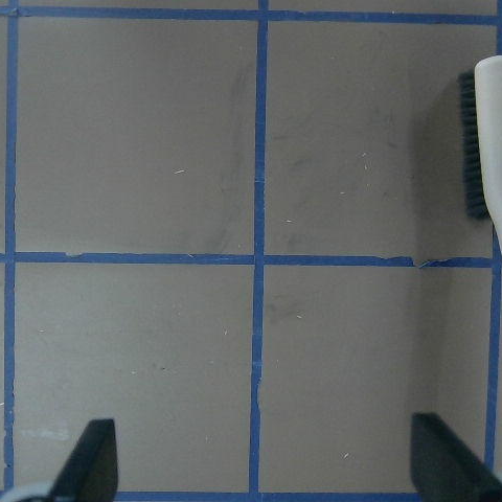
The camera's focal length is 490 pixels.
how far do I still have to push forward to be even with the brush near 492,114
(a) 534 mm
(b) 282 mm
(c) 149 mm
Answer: b
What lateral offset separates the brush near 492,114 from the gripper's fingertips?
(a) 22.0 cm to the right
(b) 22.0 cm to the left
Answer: a
